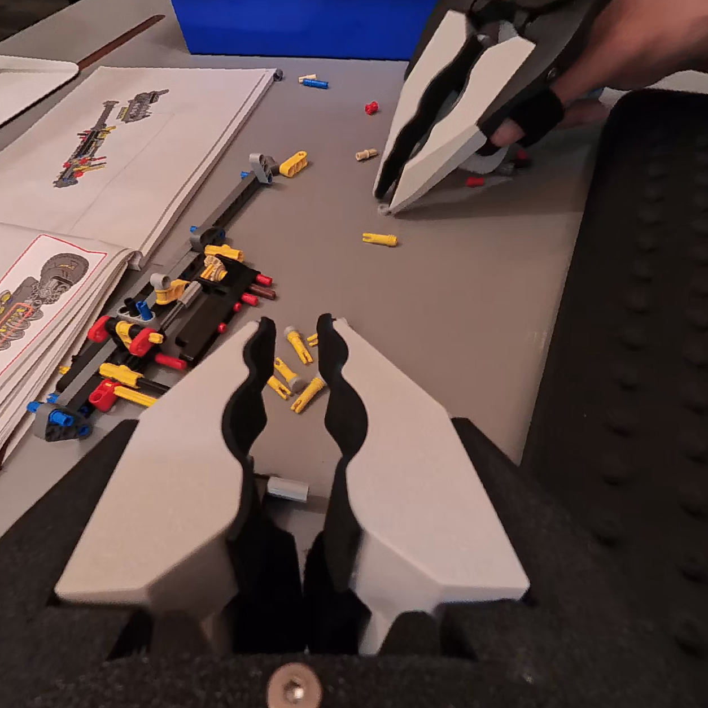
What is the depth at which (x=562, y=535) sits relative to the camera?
7.5 cm

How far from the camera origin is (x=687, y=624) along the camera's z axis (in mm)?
140

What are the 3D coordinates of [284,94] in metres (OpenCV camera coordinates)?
(-0.065, -0.226, 0.408)

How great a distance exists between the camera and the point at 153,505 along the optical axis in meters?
0.07

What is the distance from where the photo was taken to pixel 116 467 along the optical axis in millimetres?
78

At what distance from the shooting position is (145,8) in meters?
0.57

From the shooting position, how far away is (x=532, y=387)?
0.710ft

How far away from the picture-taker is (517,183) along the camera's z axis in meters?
0.31

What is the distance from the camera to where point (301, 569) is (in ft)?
0.54

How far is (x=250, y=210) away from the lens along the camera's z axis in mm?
305

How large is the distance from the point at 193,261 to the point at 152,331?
0.07 metres

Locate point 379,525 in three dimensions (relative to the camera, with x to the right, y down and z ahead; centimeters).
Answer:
(0.4, 2.8, 7.3)

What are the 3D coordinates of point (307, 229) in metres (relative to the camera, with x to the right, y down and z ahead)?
(-0.032, -0.078, 0.291)

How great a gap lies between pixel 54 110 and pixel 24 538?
48.0 cm
